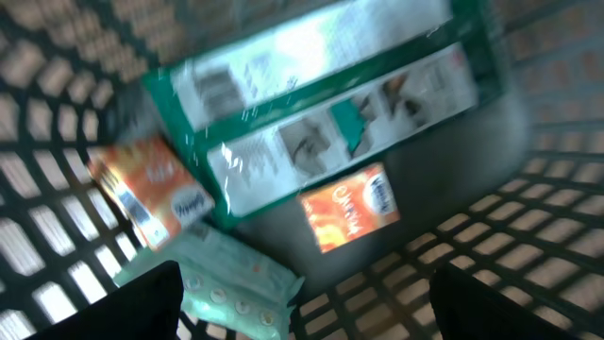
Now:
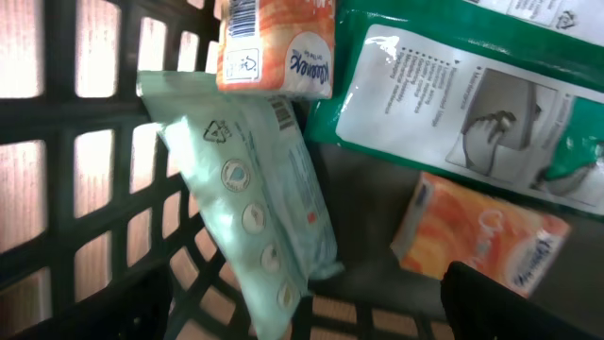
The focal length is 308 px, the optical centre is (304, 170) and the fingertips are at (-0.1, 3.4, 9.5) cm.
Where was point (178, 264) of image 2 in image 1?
out of view
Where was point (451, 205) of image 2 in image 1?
[316, 203]
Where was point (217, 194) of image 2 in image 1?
[190, 299]
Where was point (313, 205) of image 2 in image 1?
[253, 260]
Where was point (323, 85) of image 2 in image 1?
[204, 205]
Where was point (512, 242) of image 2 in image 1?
[360, 194]
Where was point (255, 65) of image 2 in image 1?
[161, 231]
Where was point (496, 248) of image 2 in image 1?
[356, 204]
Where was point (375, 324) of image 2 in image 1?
[339, 293]
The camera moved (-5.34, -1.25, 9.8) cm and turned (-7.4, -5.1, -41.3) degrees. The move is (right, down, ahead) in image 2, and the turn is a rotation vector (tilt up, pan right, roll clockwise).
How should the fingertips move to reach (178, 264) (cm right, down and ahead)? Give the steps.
In image 1: out of view, so can't triangulate
Depth ≈ 15.1 cm
Right of the camera = (x - centre x) * depth / focal length = (178 - 304) * 15.1 / 308 = -6.2 cm
Down from the camera = (y - centre y) * depth / focal length = (264 - 170) * 15.1 / 308 = 4.6 cm
From the fingertips = (right, down, depth) - fingertips = (-6.2, 4.6, 15.1) - (-0.1, 3.4, 9.5) = (-6.1, 1.2, 5.6) cm
Between the fingers? no
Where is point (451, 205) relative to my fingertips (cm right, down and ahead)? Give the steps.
In image 1: (316, 203)
Lens distortion: small
With the camera's turn undone = (316, 203) rotated by (7.4, 5.1, 41.3) degrees = (330, 176)
Parallax in x = 330 - 451 = -121 px
Pixels from centre = 330 - 304 = 26 px
Depth = (focal length * move right - pixels from centre * move ahead) / parallax = (308 * (-5.34) - 26 * 9.8) / (-121) = (-1644.72 - 254.8) / (-121) = -1899.52 / (-121) = 15.7 cm
Right of the camera = (x - centre x) * depth / focal length = (451 - 304) * 15.7 / 308 = 7.5 cm
Down from the camera = (y - centre y) * depth / focal length = (205 - 170) * 15.7 / 308 = 1.8 cm
From the fingertips = (right, down, depth) - fingertips = (7.5, 1.8, 15.7) - (-0.1, 3.4, 9.5) = (7.6, -1.6, 6.2) cm
Between the fingers? no
